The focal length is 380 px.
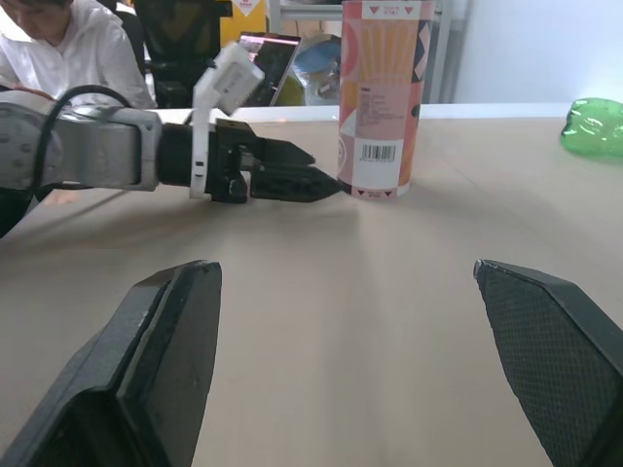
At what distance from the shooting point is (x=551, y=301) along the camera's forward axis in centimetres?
7.1

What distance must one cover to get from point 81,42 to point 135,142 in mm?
1145

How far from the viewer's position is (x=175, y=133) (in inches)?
11.66

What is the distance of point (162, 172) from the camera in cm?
29.8

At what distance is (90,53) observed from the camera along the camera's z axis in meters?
1.157

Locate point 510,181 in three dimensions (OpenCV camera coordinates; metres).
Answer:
(0.194, -0.052, 0.372)

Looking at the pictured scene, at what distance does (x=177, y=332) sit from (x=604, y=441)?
0.072 m

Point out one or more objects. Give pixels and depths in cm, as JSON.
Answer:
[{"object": "person", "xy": [49, 49], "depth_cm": 111.5}, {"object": "tube", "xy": [384, 97], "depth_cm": 29.7}]

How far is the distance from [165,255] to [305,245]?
93 millimetres

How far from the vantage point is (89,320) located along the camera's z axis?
0.659 ft

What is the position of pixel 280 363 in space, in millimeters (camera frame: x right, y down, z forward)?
(-15, 60, 178)

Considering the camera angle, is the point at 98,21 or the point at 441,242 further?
the point at 98,21

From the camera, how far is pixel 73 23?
1.108 m

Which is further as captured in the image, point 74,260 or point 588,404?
point 74,260

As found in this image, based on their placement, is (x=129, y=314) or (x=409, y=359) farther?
(x=409, y=359)

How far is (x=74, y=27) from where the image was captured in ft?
3.655

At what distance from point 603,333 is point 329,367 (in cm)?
12.9

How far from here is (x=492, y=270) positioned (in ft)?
0.308
